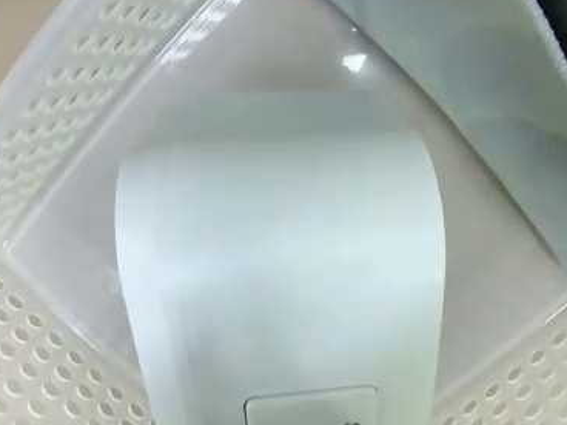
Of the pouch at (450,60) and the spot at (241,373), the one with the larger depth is the pouch at (450,60).
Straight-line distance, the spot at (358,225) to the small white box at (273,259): 0.012 m.
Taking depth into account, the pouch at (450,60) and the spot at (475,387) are 0.147 m apart.
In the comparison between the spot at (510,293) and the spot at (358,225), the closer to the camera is the spot at (358,225).
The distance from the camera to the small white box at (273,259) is 0.071 m.
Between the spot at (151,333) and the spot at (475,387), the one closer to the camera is the spot at (151,333).
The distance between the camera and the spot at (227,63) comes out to 0.200 m.
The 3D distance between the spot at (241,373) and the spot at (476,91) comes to 0.113 m.
